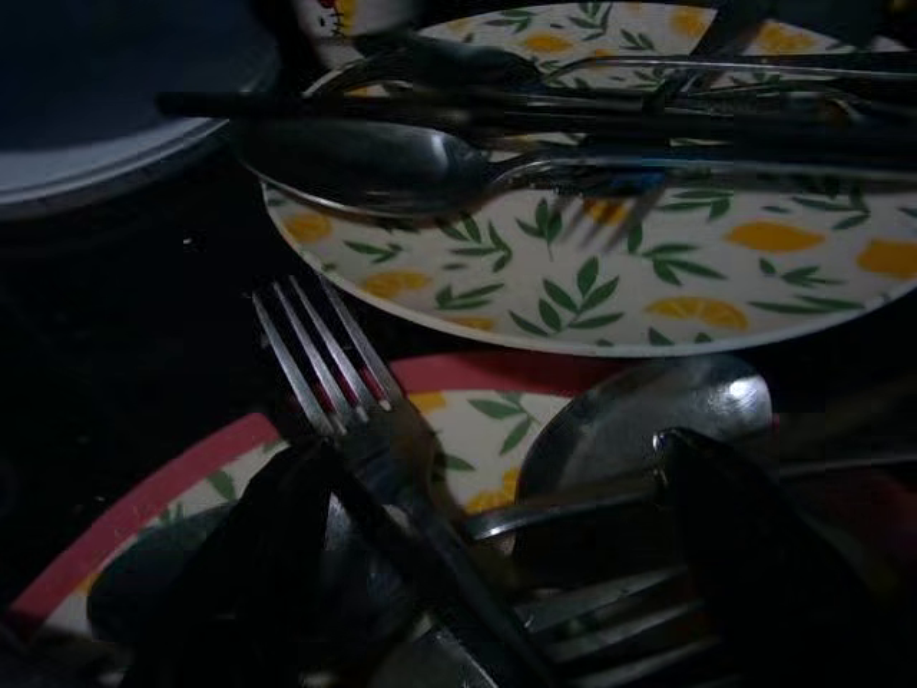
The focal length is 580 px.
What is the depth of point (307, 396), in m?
0.154
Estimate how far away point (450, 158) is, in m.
0.165
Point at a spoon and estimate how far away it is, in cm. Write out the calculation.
Position in the image: (645, 432)
Edges: (523, 461), (761, 376)
Size in the image = sqrt((761 - 523)**2 + (461 - 376)**2) = 253 px
True size ~ 5.9 cm
Distance from the camera = focal length * true size / size in the image = 580 * 5.9 / 253 = 13.5 cm
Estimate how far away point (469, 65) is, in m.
0.203
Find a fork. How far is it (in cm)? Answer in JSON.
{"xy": [337, 389], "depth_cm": 15.3}
